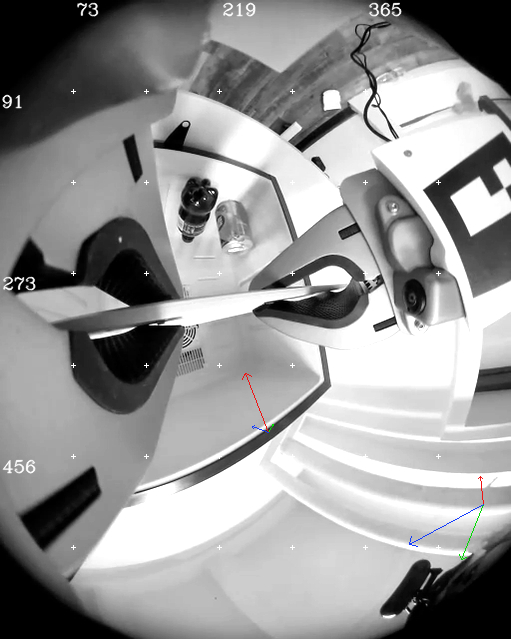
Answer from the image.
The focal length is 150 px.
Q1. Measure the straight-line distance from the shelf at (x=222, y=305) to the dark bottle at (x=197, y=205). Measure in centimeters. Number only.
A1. 22.0

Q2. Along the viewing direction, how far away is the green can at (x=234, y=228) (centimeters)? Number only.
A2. 26.4

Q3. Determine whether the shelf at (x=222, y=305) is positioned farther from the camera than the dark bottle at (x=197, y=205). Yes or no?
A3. no

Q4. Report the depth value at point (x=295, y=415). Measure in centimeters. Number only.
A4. 20.0

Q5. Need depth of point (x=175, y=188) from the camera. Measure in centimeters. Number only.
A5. 19.8

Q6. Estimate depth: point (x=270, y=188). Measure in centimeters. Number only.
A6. 25.1

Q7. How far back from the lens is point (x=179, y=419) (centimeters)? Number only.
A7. 19.6

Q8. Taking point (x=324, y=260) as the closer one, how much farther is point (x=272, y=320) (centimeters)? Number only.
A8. 3.6

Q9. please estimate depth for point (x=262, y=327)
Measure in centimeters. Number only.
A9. 34.4

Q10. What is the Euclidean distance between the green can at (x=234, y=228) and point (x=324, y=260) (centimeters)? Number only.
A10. 24.0

